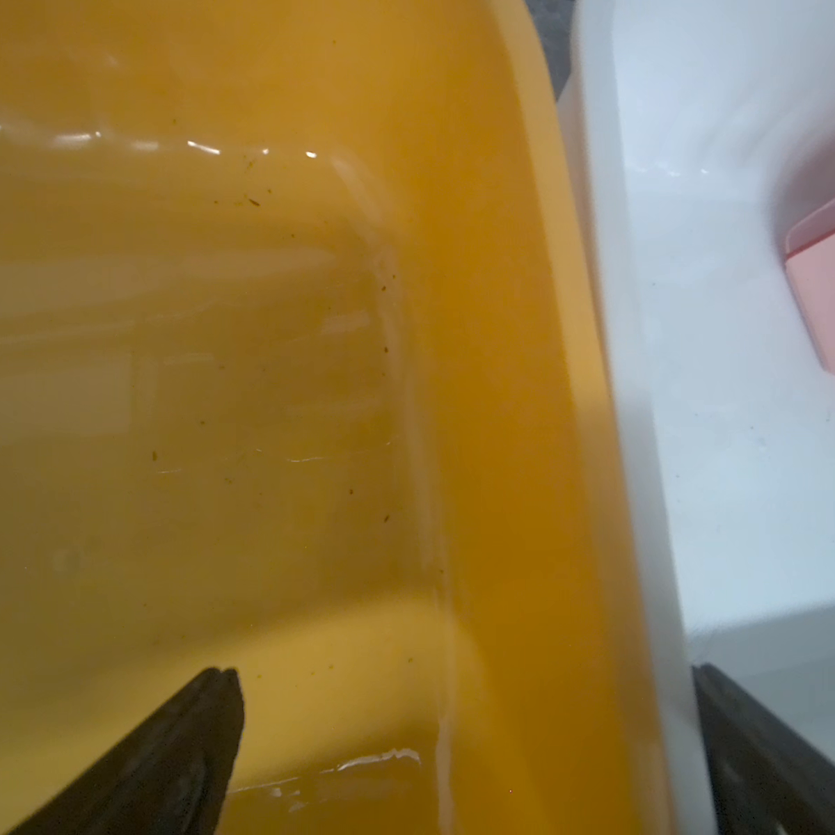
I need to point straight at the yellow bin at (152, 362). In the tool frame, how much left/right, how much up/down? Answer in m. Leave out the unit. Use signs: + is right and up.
[-0.080, 0.045]

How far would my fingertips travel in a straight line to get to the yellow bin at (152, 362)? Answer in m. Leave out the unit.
0.107

